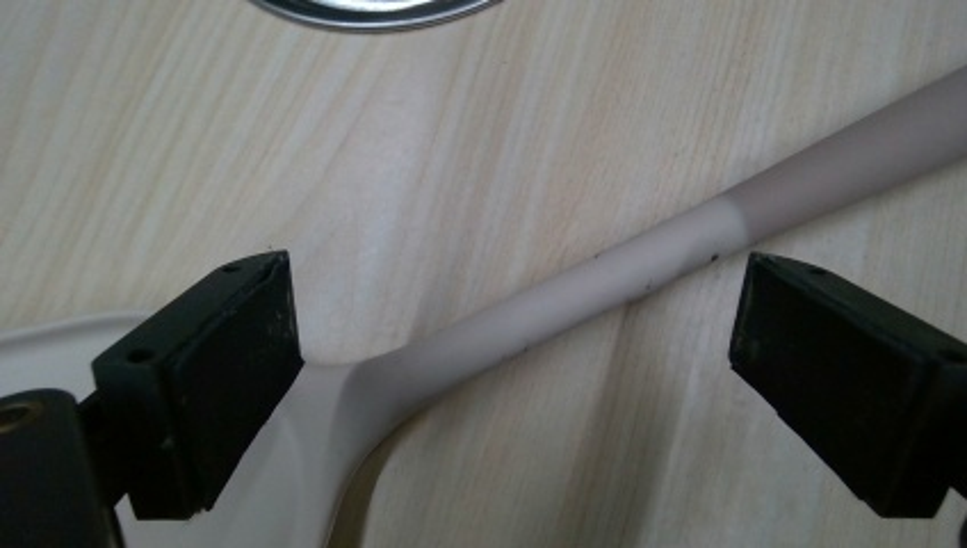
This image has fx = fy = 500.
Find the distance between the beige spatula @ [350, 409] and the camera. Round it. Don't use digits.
thirteen centimetres
